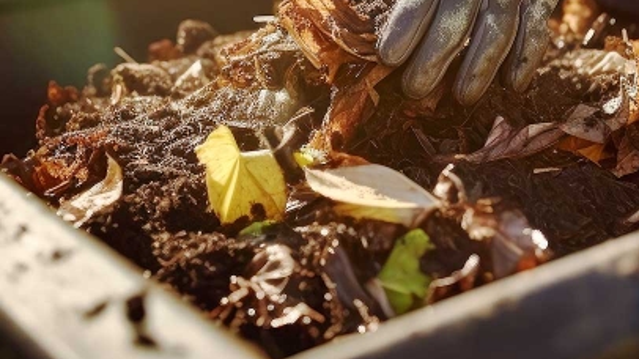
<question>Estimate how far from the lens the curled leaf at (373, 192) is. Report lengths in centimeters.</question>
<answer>99.0 centimeters or so.</answer>
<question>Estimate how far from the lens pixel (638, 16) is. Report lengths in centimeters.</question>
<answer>143.9 centimeters or so.</answer>
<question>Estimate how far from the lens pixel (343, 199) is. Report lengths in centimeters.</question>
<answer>98.2 centimeters or so.</answer>
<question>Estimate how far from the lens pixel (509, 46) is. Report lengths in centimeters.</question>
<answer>112.0 centimeters or so.</answer>
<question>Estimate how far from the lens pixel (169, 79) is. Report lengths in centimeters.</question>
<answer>134.5 centimeters or so.</answer>
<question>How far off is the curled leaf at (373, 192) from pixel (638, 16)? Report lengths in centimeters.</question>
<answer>Straight line: 53.8 centimeters.</answer>
